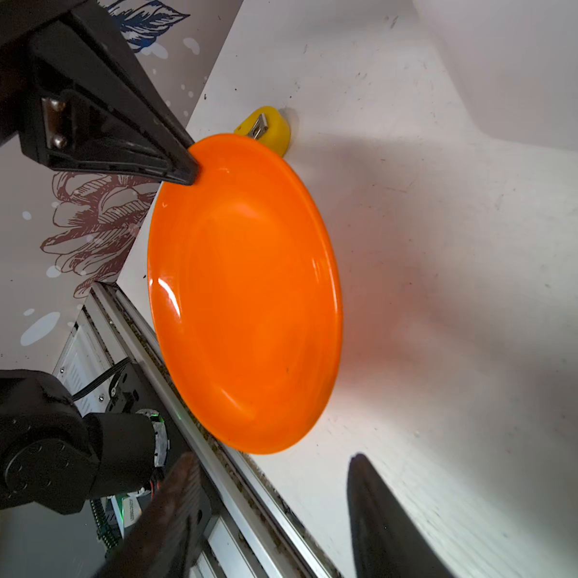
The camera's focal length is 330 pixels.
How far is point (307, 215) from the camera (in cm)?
12.4
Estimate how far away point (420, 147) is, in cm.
22.1
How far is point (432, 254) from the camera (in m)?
0.199
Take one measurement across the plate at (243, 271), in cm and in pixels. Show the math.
True span: about 13.9 cm
Edges: (220, 134), (269, 452)
Span in the image = sqrt((269 - 220)^2 + (452 - 134)^2) = 322 px
